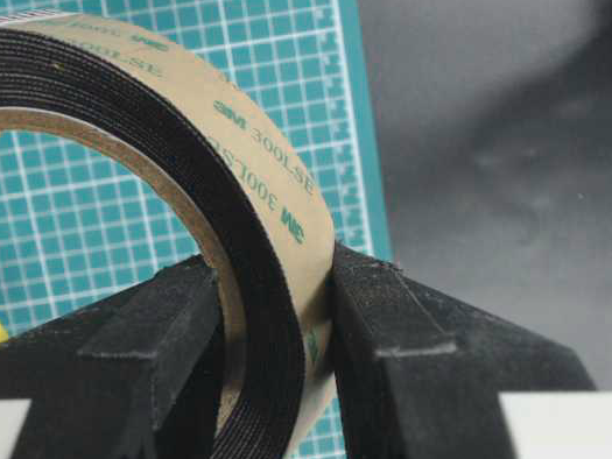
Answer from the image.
<question>Kindly provide the distance between the surface at column 220, row 159 and the surface at column 41, row 423. Use a full sentence.</question>
<answer>The distance separating the surface at column 220, row 159 and the surface at column 41, row 423 is roughly 2.0 inches.</answer>
<question>Could you check if the surface at column 41, row 423 is closer to the camera than 4.2 inches? Return a boolean.</question>
<answer>true</answer>
<question>Say the depth of the surface at column 260, row 288. Use a full sentence.</question>
<answer>Seen from the camera, the surface at column 260, row 288 lies at a depth of 4.8 inches.</answer>
<question>How far are the surface at column 318, row 248 and the surface at column 280, row 79 from each other? Use a full sentence.</question>
<answer>The distance of the surface at column 318, row 248 from the surface at column 280, row 79 is about 8.4 inches.</answer>
<question>Check if the surface at column 280, row 79 is closer to camera than the surface at column 318, row 248. Return a boolean.</question>
<answer>false</answer>
<question>Depth reading at the surface at column 579, row 55? Use a full sentence.</question>
<answer>Seen from the camera, the surface at column 579, row 55 lies at a depth of 13.5 inches.</answer>
<question>What is the distance between the camera and the surface at column 220, row 159? Use a full sentence.</question>
<answer>The camera depth at the surface at column 220, row 159 is 4.4 inches.</answer>
